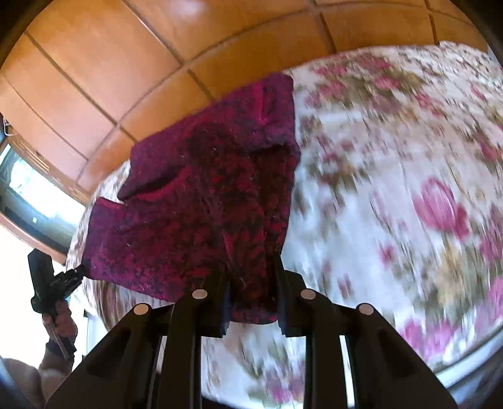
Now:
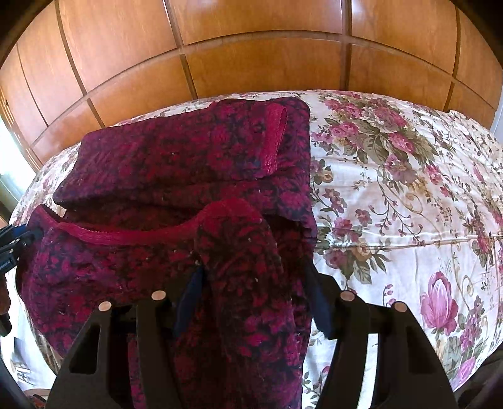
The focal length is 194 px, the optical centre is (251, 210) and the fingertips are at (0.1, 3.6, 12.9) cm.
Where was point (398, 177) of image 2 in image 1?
[383, 112]
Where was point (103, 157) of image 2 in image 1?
[154, 152]
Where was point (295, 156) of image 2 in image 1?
[280, 109]
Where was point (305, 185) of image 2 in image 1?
[287, 123]
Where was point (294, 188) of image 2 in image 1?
[278, 126]
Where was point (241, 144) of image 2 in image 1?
[243, 114]
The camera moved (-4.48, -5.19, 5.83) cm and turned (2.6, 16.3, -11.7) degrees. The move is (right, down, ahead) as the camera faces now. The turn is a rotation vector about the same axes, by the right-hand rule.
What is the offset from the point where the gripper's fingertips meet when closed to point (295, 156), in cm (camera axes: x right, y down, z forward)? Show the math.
In image 1: (280, 109)
Lens distortion: large, but it mostly cancels out here
Without the rotation = (280, 109) rotated by (-2.6, -16.3, 11.7) degrees = (243, 124)
Parallax in x = 243 − 295 = -52 px
Pixels from centre = 243 − 251 = -8 px
Depth = (focal length × move right − pixels from centre × move ahead) / parallax = (194 × (-4.48) − (-8) × 5.83) / (-52) = (-869.12 − (-46.64)) / (-52) = -822.48 / (-52) = 15.8 cm
Right of the camera ≈ 3.8 cm
Down from the camera ≈ -4.6 cm
Offset = (right, down, depth) − fingertips = (3.8, -4.6, 15.8) − (0.1, 3.6, 12.9) = (3.7, -8.2, 2.9) cm
If I closed now, would that point be between the fingertips? no
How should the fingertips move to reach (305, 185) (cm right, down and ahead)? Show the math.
In image 1: (287, 123)
Lens distortion: small
Without the rotation = (287, 123) rotated by (-2.6, -16.3, 11.7) degrees = (247, 138)
Parallax in x = 247 − 305 = -58 px
Pixels from centre = 247 − 251 = -4 px
Depth = (focal length × move right − pixels from centre × move ahead) / parallax = (194 × (-4.48) − (-4) × 5.83) / (-58) = (-869.12 − (-23.32)) / (-58) = -845.8 / (-58) = 14.6 cm
Right of the camera ≈ 4.2 cm
Down from the camera ≈ -2.0 cm
Offset = (right, down, depth) − fingertips = (4.2, -2.0, 14.6) − (0.1, 3.6, 12.9) = (4.1, -5.6, 1.7) cm
If I closed now, would that point be between the fingertips? no
